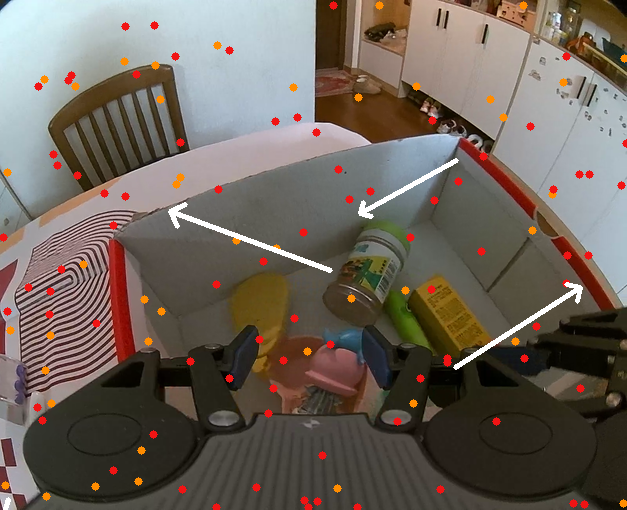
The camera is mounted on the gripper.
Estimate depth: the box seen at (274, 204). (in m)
About 0.196 m.
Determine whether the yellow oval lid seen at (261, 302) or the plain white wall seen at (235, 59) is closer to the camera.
The yellow oval lid, I think.
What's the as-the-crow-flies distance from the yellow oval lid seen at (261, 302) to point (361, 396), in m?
Close to 0.099 m.
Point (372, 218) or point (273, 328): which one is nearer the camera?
That's point (273, 328).
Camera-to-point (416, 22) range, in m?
I'd estimate 1.534 m.
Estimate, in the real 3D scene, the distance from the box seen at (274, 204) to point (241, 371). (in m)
Around 0.124 m.
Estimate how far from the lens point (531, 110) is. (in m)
That's 1.145 m.
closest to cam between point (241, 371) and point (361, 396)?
That would be point (241, 371).
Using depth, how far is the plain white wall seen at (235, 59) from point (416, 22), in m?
I get 1.662 m.
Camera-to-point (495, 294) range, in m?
I'd say 0.238 m.
